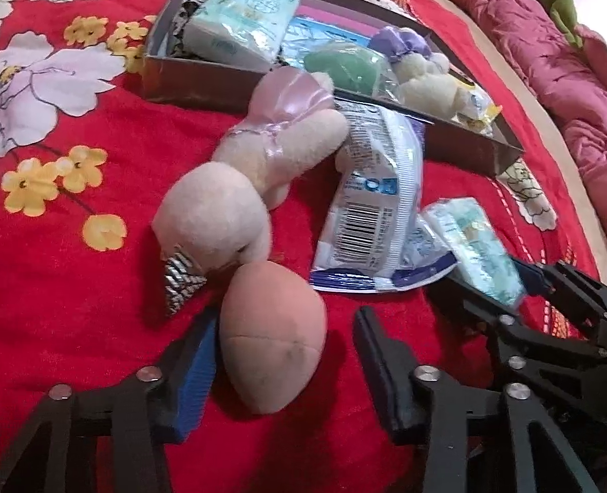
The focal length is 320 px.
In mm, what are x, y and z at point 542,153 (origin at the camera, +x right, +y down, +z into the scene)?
(355, -131, 355)

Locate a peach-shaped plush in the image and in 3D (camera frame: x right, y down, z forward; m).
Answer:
(272,340), at (-0.009, 0.029, 0.093)

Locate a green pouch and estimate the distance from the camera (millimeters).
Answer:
[344, 65], 161 millimeters

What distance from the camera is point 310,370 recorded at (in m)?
0.102

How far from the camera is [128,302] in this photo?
0.105 meters

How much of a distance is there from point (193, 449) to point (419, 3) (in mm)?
729

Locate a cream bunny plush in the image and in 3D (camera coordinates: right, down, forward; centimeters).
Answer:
(241, 181), at (-2.0, -2.1, 10.2)

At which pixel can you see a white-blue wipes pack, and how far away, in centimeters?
[370,207], 14.4 centimeters

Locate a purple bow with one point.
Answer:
[402,42]

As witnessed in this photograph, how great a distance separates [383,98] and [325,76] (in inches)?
2.13

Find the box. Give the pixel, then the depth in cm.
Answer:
(205, 83), 14.1 cm

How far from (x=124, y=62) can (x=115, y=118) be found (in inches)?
2.74

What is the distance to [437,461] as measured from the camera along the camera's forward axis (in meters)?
0.049

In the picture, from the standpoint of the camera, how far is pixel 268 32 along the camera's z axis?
0.148 metres

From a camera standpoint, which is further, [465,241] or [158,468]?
[465,241]

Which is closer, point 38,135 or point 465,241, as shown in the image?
point 38,135

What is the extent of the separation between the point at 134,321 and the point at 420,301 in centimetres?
13.6

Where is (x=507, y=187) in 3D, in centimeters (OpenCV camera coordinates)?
(19.8, -5.4, 25.7)

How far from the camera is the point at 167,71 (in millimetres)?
130

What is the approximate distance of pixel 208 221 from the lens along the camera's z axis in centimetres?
9.0

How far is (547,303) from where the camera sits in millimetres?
202

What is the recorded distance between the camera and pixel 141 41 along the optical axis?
0.168 meters

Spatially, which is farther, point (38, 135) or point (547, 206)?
point (547, 206)
